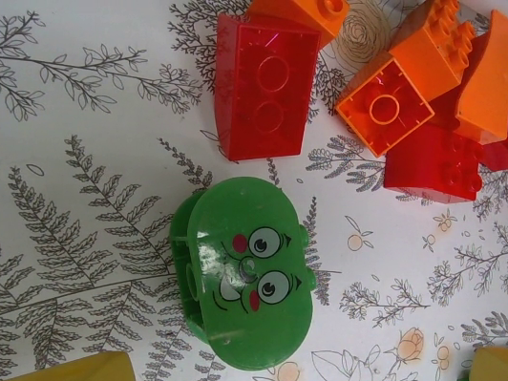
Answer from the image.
Q1. In top-left-origin pixel coordinates, would checking whether the y of the red lego at (266, 54) exceeds the y of the green face brick at (239, 241) return true?
A1. No

Q2. If the robot shifts sideways to the camera's left, does it go toward or away from the orange brick at (432, 45)?
A2. Away from

Q3. Tallying items from right to left across the image, does the green face brick at (239, 241) get tallied before the orange brick at (432, 45)?
A3. No

